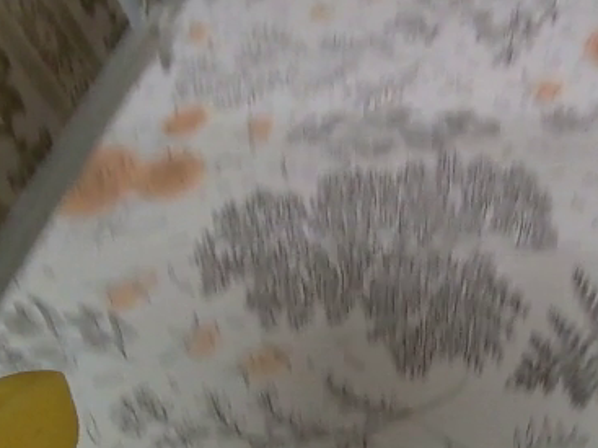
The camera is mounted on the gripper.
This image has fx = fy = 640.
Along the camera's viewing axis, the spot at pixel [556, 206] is 256mm out.
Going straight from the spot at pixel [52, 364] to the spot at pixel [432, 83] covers 217mm.
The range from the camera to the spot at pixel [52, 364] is 277mm.
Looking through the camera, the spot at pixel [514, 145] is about 281mm away.
